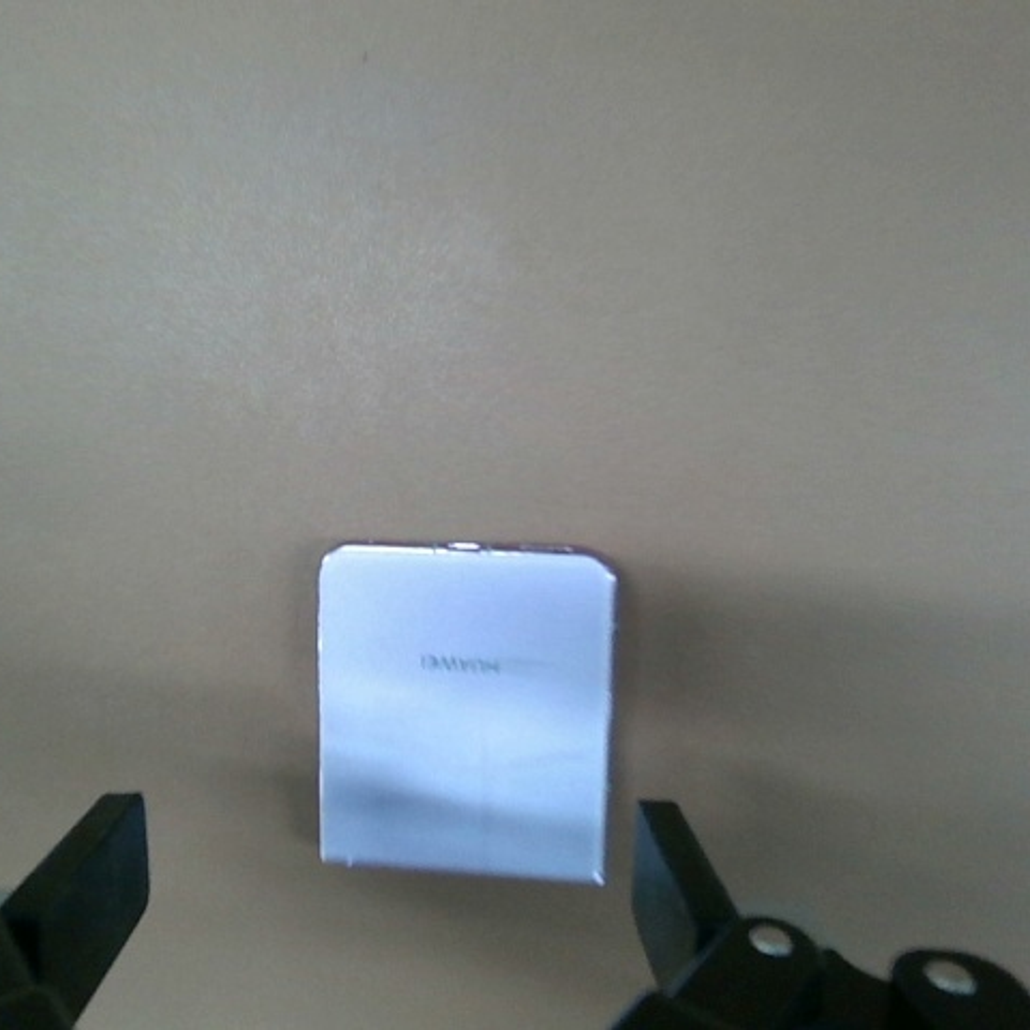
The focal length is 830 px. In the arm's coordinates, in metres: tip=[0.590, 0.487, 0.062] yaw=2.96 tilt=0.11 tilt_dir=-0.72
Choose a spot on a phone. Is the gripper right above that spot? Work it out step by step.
Phone: pixel (464, 653)
Where the gripper would land: (427, 745)
Gap right in the image ≈ 0.010 m
Gap up in the image ≈ 0.023 m
Image right, in the arm's axes = (cos(yaw), sin(yaw)) = (cos(2.96), sin(2.96)) = (-0.984, 0.181)
Image up, in the arm's axes = (-sin(yaw), cos(yaw)) = (-0.181, -0.984)
Move = gap right × image right + gap up × image up = 0.010 × (-0.984, 0.181) + 0.023 × (-0.181, -0.984) = (-0.014, -0.021) m
Target = tip + move = (0.590, 0.487) + (-0.014, -0.021) = (0.576, 0.466) m
Distance to move = √((-0.014)² + (-0.021)²) = 0.025 m
Lined up (within 0.02 m)? 0.025 ≥ 0.02, so no
